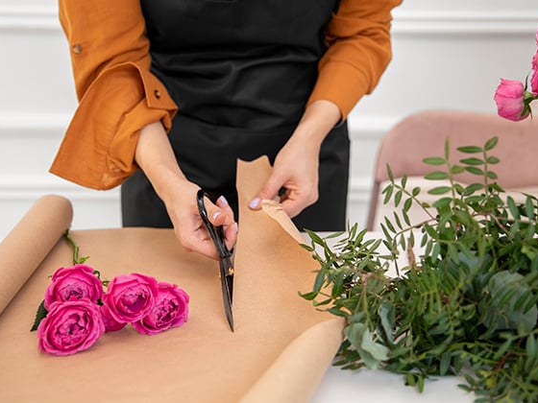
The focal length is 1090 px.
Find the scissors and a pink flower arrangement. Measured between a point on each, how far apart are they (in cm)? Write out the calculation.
Scissors: pixel (223, 260), depth ~ 138.9 cm
Pink flower arrangement: pixel (103, 310), depth ~ 128.4 cm
Difference in the image plane ~ 14.6 cm
Depth difference = 138.9 - 128.4 = 10.5 cm
Distance = sqrt(difference in the image plane**2 + depth difference**2) = sqrt(14.6**2 + 10.5**2) = 18.0 cm
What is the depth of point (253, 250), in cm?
140.7
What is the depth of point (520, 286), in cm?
114.2
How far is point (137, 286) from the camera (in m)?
1.278
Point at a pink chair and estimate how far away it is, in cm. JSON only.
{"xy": [513, 153], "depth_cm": 218.1}
